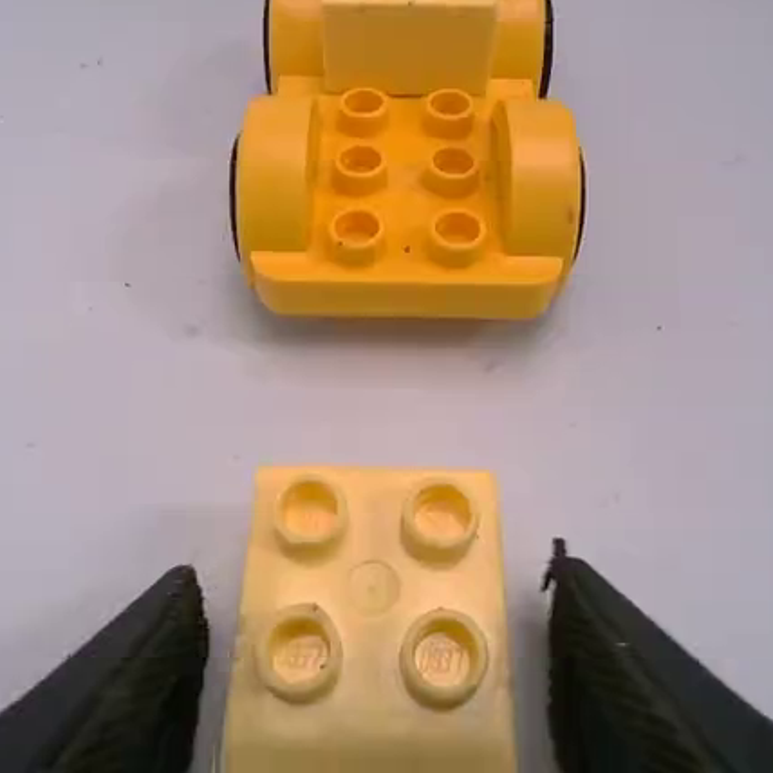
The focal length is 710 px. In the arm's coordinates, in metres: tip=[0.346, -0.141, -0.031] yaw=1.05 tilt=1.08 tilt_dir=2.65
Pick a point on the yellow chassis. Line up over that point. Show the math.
Yellow chassis: pixel (407, 194)
Where the gripper would land: (378, 602)
Error right in the image ≈ 0.006 m
Error up in the image ≈ 0.064 m
Image right, in the arm's axes = (cos(yaw), sin(yaw)) = (cos(1.05), sin(1.05)) = (0.498, 0.867)
Image up, in the arm's axes = (-sin(yaw), cos(yaw)) = (-0.867, 0.498)
Move = error right * image right + error up * image up = 0.006 * (0.498, 0.867) + 0.064 * (-0.867, 0.498) = (-0.053, 0.037) m
Target = tip + move = (0.346, -0.141) + (-0.053, 0.037) = (0.293, -0.104) m
Distance to move = sqrt((-0.053)^2 + 0.037^2) = 0.065 m
Lined up already (within 0.02 m)? 0.065 >= 0.02, so no
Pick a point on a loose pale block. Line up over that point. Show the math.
Loose pale block: pixel (372, 627)
Where the gripper would land: (378, 602)
Error right in the image ≈ 0.000 m
Error up in the image ≈ -0.007 m
Image right, in the arm's axes = (cos(yaw), sin(yaw)) = (cos(1.05), sin(1.05)) = (0.498, 0.867)
Image up, in the arm's axes = (-sin(yaw), cos(yaw)) = (-0.867, 0.498)
Move = error right * image right + error up * image up = 0.000 * (0.498, 0.867) + (-0.007) * (-0.867, 0.498) = (0.006, -0.003) m
Target = tip + move = (0.346, -0.141) + (0.006, -0.003) = (0.352, -0.144) m
Distance to move = sqrt(0.006^2 + (-0.003)^2) = 0.007 m
Lined up already (within 0.02 m)? 0.007 < 0.02, so yes
